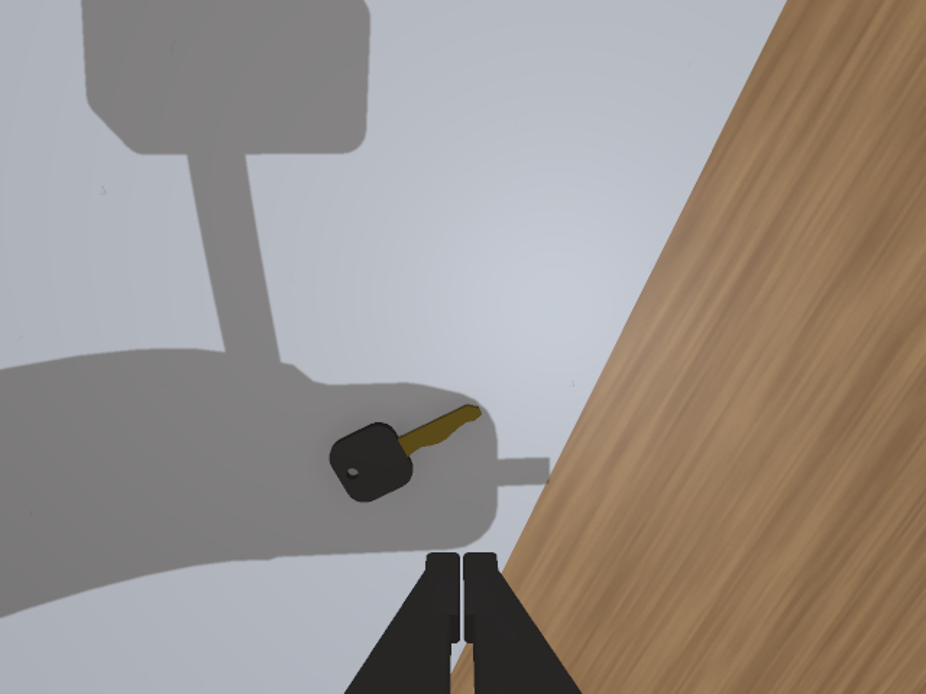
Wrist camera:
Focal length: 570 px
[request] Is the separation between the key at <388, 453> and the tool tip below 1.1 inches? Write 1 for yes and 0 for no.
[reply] 0
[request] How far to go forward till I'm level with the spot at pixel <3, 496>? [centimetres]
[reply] 3.2 centimetres more.
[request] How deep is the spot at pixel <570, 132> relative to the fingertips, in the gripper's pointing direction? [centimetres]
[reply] About 4.8 centimetres, forward only.
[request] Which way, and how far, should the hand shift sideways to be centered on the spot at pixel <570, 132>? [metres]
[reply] Close to 0.033 metres to the right.
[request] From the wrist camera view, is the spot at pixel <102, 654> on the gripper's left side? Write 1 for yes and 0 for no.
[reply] 1
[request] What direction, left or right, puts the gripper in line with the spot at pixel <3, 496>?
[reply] I'd say left.
